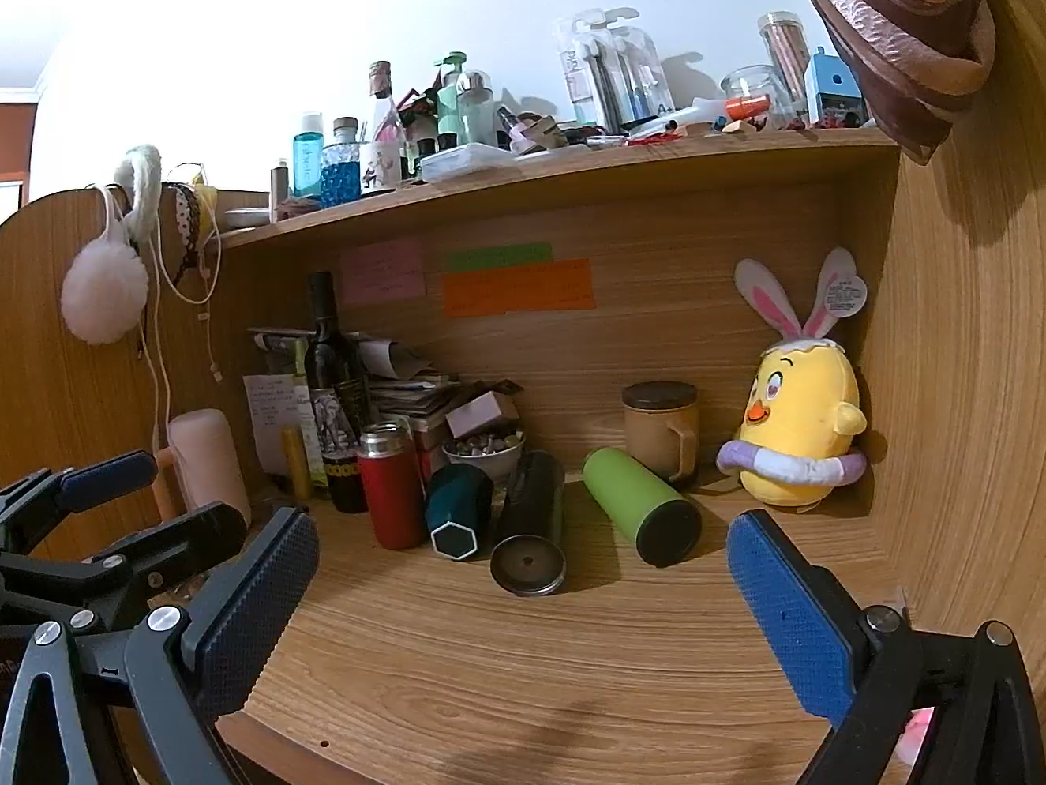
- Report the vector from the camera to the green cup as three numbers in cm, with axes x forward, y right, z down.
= (39.5, 12.4, 12.8)
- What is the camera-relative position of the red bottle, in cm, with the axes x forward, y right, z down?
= (45.6, -12.9, 7.8)
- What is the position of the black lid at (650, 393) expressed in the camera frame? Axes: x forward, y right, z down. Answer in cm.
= (55.1, 15.0, 1.8)
